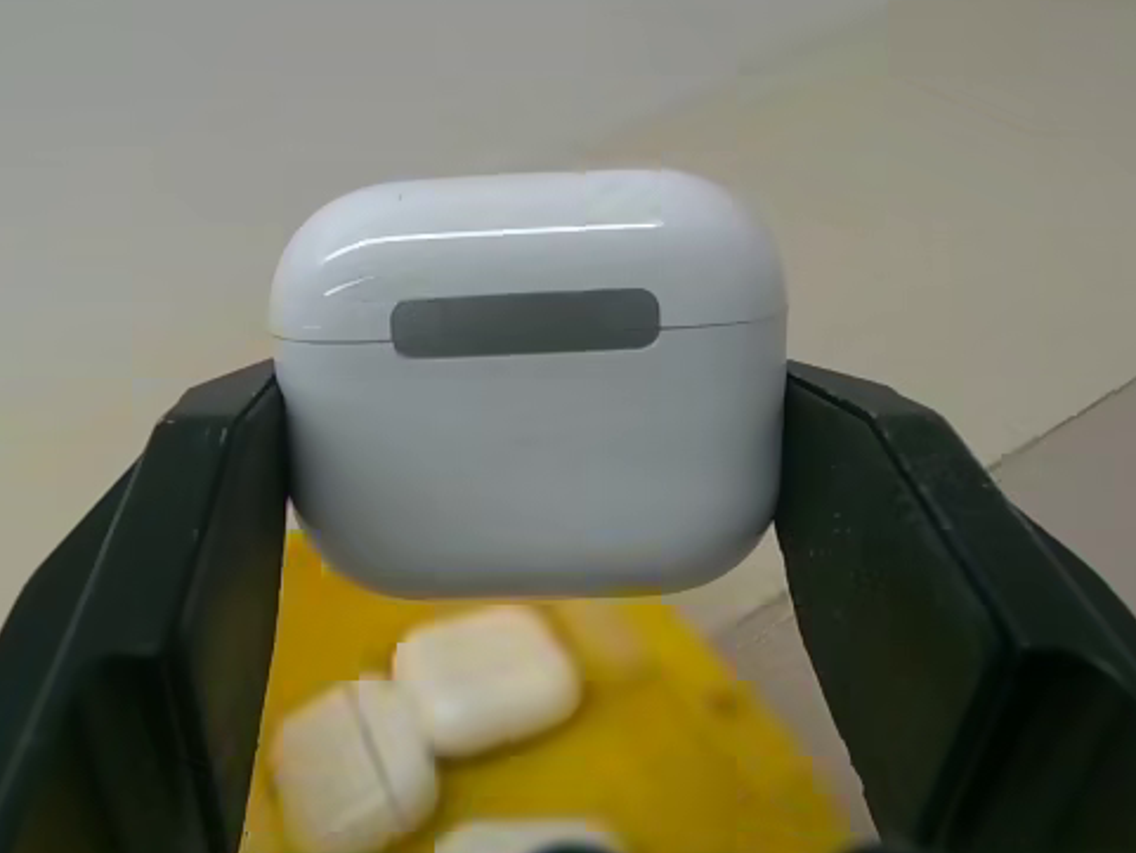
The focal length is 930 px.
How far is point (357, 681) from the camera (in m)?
0.263
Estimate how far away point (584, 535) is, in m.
0.089
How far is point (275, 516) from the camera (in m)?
0.090
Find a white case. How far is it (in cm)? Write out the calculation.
Position in the image: (527, 379)
Edges: (284, 391), (784, 377)
Size in pixels = sqrt((784 - 284)**2 + (391 - 377)**2) = 500 px
Physical size ~ 4.7 cm
Distance = focal length * physical size / size in pixels = 930 * 4.7 / 500 = 8.7 cm
